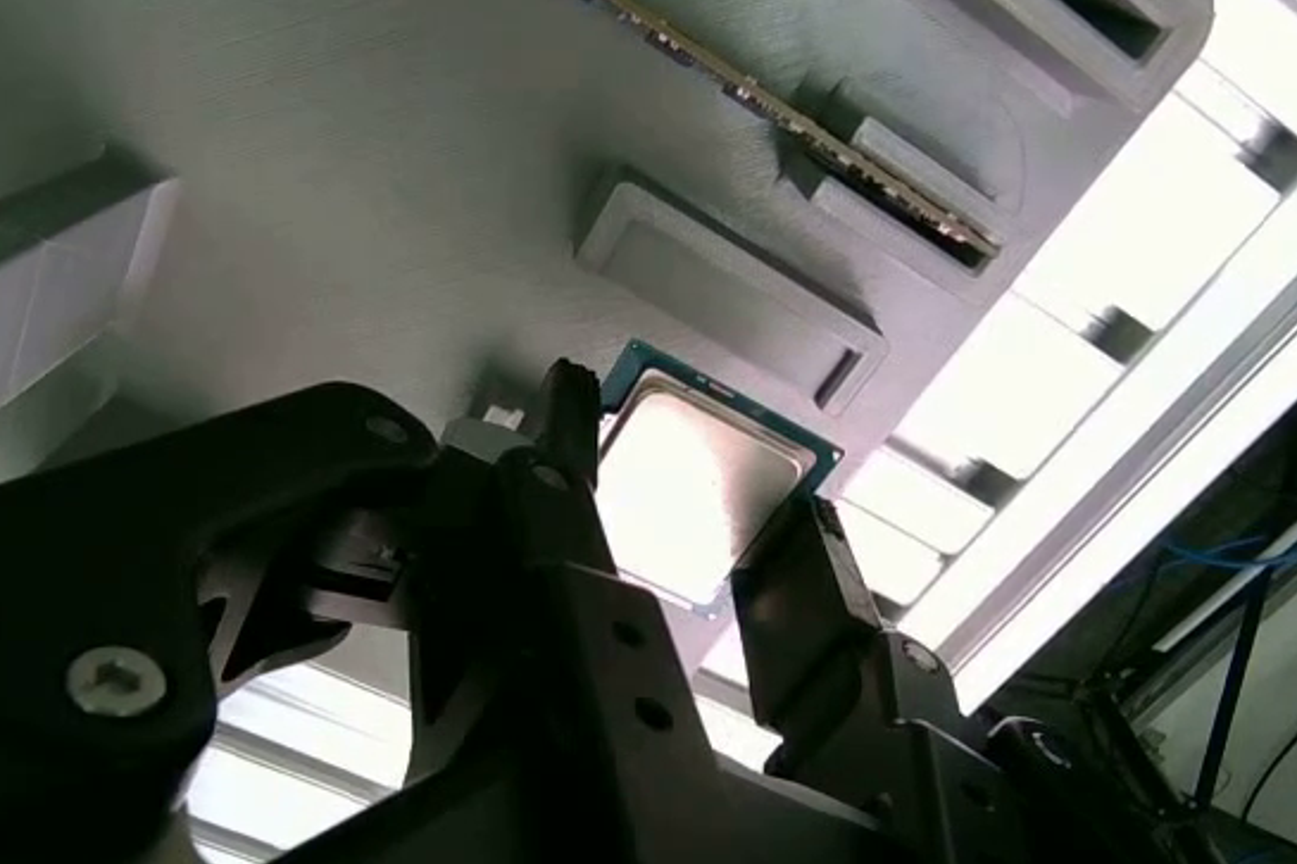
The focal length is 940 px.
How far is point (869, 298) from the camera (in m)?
0.18
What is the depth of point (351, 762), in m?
0.26
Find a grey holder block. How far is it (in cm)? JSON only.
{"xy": [650, 241], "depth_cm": 16.2}
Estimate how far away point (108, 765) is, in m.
0.06
